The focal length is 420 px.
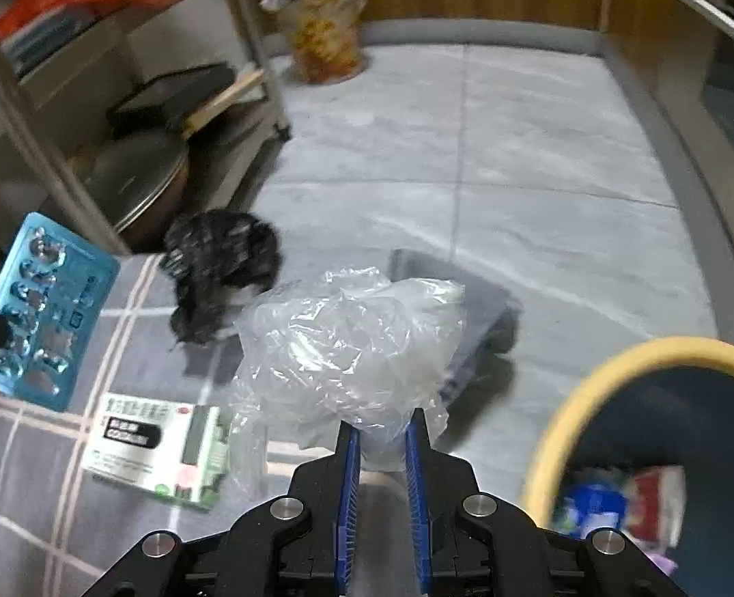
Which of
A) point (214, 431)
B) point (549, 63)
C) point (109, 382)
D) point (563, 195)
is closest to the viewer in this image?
point (214, 431)

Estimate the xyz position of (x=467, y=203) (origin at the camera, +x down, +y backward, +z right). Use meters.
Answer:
(-0.170, -0.717, 0.176)

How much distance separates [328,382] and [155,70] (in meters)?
1.146

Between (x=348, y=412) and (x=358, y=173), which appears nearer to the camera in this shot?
(x=348, y=412)

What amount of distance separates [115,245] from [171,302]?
0.515 ft

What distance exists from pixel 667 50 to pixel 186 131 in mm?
946

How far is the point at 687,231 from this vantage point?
1.997 ft

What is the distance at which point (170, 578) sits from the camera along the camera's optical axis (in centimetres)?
5.5

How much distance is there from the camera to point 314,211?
767 millimetres

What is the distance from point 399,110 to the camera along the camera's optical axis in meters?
0.944

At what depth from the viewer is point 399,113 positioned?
0.936 m

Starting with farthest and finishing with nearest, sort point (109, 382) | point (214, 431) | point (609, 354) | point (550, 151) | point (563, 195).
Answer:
point (550, 151)
point (563, 195)
point (609, 354)
point (109, 382)
point (214, 431)

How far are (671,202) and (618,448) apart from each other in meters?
0.585

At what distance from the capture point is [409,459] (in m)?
0.101

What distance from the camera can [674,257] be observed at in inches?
22.92

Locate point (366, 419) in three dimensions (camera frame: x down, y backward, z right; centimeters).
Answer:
(3.1, -10.6, 0.0)

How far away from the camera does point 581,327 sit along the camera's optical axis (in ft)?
1.773

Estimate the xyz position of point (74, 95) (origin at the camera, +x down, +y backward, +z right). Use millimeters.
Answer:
(-456, -680, -648)

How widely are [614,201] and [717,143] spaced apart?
0.243 meters

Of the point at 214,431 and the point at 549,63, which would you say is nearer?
the point at 214,431

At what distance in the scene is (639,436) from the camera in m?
0.312

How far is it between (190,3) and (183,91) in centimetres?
62.9

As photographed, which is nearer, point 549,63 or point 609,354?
point 609,354
